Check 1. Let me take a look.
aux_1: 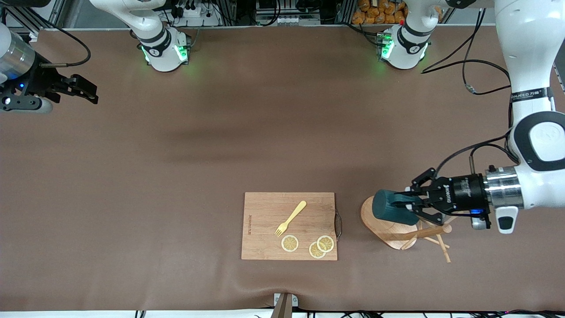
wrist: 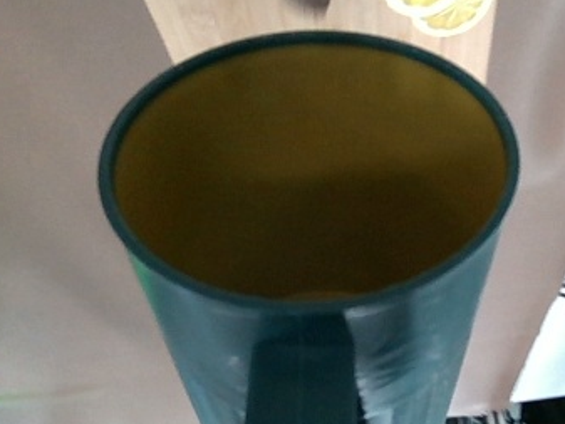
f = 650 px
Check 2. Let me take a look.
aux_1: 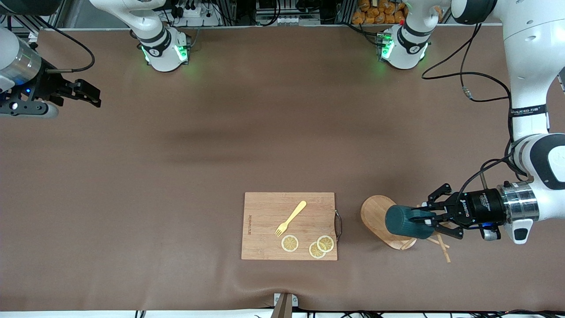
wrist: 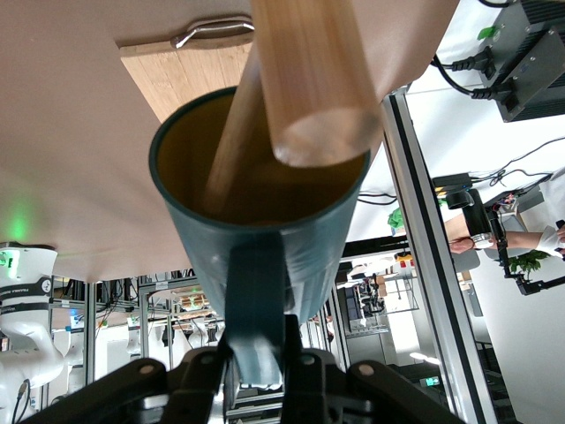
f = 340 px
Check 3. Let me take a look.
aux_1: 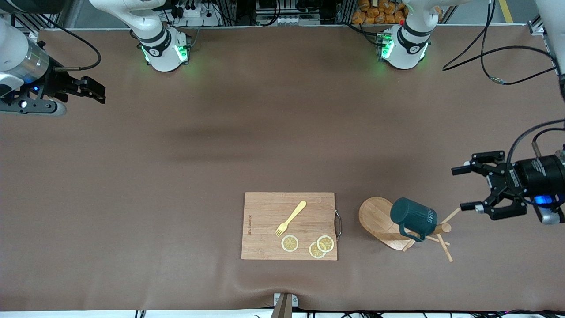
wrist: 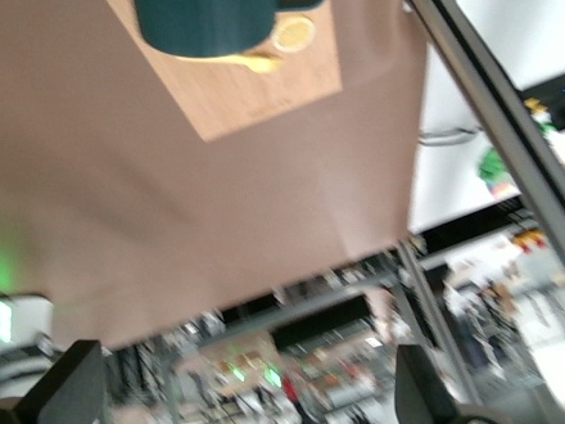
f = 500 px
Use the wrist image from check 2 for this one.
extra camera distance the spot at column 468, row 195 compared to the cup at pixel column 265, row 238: 101.9 cm.
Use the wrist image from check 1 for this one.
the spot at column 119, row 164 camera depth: 12.7 cm.
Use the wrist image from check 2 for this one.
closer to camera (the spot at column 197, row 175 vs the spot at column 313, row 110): The spot at column 313, row 110.
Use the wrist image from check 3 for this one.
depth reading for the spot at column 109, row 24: 55.4 cm.
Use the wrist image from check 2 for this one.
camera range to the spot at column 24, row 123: 48.6 cm.
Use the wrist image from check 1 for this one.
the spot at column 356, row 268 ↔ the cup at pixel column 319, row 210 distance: 2.0 cm.
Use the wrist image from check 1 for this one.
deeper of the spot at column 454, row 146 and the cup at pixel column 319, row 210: The cup at pixel column 319, row 210.
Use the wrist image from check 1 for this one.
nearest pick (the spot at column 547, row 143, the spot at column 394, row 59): The spot at column 394, row 59.
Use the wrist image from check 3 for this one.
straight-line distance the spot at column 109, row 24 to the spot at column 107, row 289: 87.7 cm.
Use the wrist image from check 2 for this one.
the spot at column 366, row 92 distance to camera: 6.7 cm.
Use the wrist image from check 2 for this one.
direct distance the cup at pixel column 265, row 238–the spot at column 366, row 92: 5.1 cm.
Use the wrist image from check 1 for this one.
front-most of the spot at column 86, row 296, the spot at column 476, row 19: The spot at column 476, row 19.
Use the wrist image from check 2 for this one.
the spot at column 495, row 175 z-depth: 105.3 cm.
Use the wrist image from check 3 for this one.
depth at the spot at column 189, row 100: 69.8 cm.
